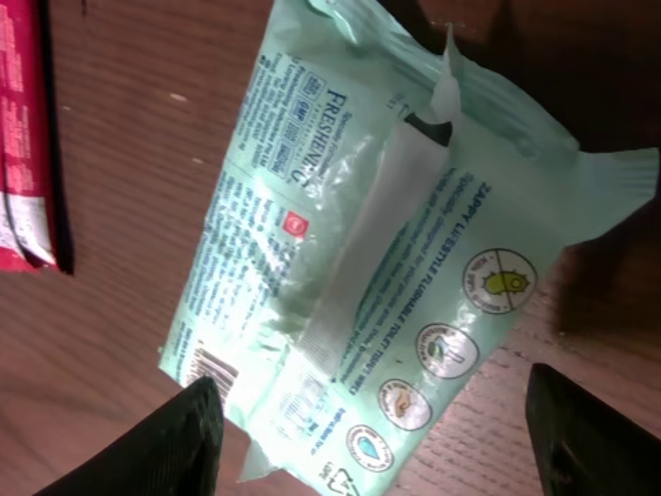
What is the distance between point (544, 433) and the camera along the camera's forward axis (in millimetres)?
83

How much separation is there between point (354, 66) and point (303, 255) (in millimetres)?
41

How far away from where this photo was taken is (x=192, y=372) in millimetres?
128

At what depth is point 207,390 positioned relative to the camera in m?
0.09

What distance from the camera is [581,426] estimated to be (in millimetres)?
69

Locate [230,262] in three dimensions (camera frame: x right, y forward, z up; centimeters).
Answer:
(-2.4, 10.9, -0.3)

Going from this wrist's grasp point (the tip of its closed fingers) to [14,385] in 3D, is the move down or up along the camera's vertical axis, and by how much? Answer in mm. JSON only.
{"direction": "down", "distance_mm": 28}

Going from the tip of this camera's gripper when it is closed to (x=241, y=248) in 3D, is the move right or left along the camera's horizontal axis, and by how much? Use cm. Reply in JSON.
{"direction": "left", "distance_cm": 2.7}

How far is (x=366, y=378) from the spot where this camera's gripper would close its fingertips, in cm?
0.8

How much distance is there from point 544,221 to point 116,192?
13.0 centimetres

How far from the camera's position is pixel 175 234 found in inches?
5.66

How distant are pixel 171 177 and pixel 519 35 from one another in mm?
101

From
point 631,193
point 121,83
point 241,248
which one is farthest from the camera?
point 121,83

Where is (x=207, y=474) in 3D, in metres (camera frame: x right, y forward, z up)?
(-0.024, 0.089, -0.044)

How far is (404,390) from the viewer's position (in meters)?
0.10

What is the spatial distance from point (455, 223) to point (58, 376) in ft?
0.62

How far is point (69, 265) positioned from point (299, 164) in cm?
12.1

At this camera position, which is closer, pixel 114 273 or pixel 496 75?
pixel 496 75

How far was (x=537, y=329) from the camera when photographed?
10.5cm

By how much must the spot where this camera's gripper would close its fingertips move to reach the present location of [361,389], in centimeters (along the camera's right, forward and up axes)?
(0.0, 0.9, 0.2)

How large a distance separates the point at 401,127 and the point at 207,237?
5.5 centimetres

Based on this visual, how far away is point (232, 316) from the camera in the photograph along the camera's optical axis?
11.5 centimetres

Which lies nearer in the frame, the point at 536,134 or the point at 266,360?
the point at 536,134

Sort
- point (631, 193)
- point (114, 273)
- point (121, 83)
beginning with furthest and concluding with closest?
point (114, 273)
point (121, 83)
point (631, 193)

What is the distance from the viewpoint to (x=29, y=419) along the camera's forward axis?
21.8cm

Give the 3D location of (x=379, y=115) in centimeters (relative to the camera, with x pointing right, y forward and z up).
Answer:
(0.9, 8.2, 2.5)

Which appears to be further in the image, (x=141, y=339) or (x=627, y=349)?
(x=141, y=339)
